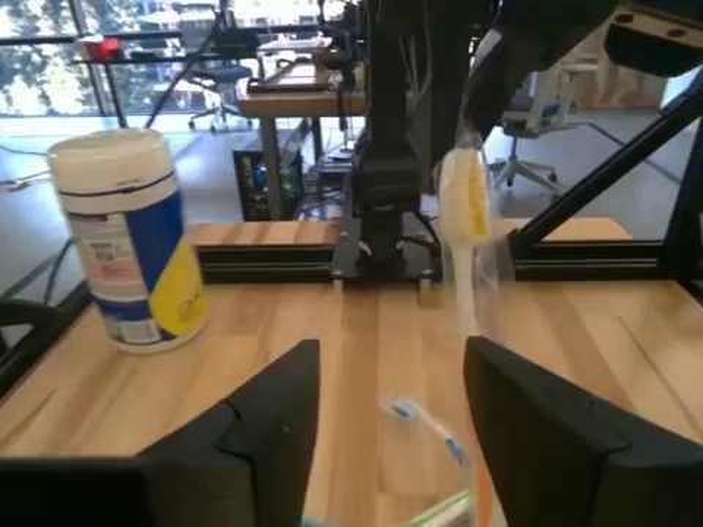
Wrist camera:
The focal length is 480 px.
does pixel (630, 24) sit further than 10 cm away from the lens
Answer yes or no.
=> yes
does pixel (32, 432) sit further than 60 cm away from the lens
Answer yes or no.
=> no
does pixel (113, 382) sit further than 32 cm away from the lens
Answer yes or no.
=> yes
does pixel (183, 333) sit further than 20 cm away from the lens
Answer yes or no.
=> yes
does pixel (122, 246) sit further than 20 cm away from the lens
Answer yes or no.
=> yes
does pixel (208, 385) sit further than 20 cm away from the lens
Answer yes or no.
=> yes
Distance of pixel (150, 49) from the lens, in cm?
=> 402.1
